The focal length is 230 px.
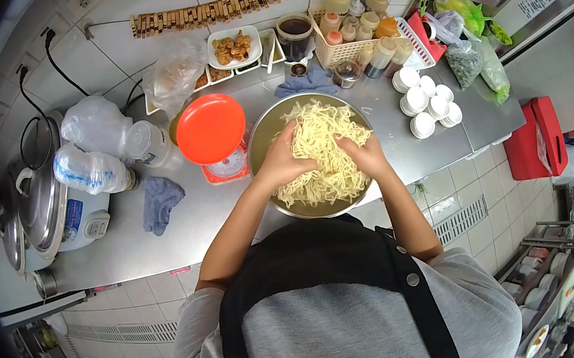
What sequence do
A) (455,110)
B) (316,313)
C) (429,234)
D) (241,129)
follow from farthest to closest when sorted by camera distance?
(455,110) → (241,129) → (429,234) → (316,313)

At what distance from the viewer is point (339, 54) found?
0.57 metres

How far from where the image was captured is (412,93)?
0.56m

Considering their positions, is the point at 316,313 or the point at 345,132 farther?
the point at 345,132

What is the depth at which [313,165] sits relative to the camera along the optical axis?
369 mm

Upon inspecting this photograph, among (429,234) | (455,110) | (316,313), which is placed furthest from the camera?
(455,110)

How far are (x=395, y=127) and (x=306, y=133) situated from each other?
16.19 inches

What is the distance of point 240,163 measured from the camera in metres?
0.59

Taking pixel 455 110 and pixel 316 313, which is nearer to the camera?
pixel 316 313

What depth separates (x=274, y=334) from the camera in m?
0.18

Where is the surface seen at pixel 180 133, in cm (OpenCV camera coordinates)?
(-24.8, -10.1, 47.7)

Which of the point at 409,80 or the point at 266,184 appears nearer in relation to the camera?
the point at 266,184

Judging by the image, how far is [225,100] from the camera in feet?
1.47

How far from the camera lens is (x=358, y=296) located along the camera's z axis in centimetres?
20.3

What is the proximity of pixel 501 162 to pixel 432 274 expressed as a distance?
2.08m

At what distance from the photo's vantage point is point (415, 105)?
569 millimetres

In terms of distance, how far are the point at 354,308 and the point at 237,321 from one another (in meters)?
0.12

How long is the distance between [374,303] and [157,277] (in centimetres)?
165.2

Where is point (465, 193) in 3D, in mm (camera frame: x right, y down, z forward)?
(1355, 121, 1363)

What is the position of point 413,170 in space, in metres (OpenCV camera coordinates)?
(0.380, -0.024, 0.616)

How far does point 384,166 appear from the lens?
14.58 inches

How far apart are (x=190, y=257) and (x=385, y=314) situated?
0.58 meters

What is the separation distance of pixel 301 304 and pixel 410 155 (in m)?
0.58
